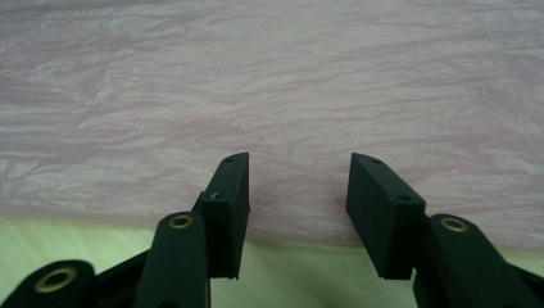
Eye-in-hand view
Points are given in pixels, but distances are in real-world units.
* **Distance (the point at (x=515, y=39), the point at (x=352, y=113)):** 4.4 inches.
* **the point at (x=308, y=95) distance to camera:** 6.3 inches.
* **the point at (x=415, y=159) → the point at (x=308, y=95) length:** 2.6 inches.
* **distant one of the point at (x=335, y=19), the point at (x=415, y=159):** The point at (x=335, y=19).
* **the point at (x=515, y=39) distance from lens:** 6.5 inches.
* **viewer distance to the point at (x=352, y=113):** 6.0 inches.
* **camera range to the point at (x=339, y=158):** 5.6 inches.
